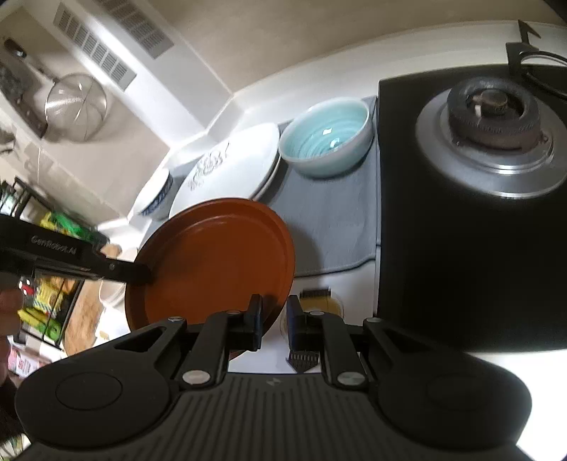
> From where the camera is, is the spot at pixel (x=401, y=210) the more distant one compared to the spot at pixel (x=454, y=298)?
Yep.
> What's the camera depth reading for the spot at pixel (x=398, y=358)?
0.062 metres.
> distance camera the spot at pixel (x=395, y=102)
0.311 metres.
